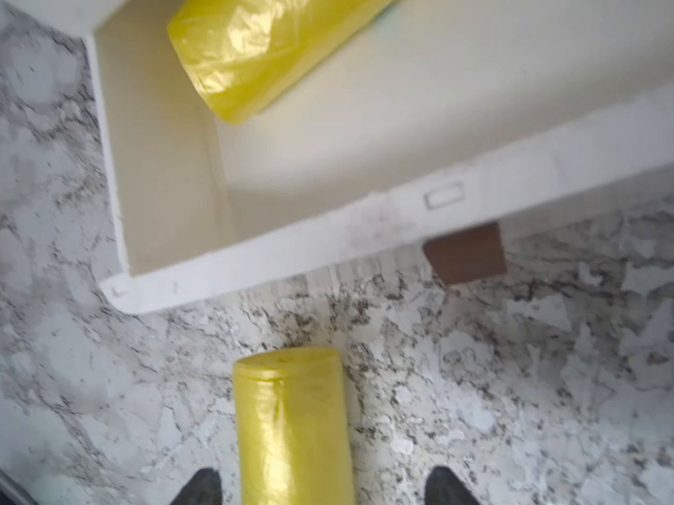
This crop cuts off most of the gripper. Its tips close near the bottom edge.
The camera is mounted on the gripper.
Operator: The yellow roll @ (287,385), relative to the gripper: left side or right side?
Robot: left
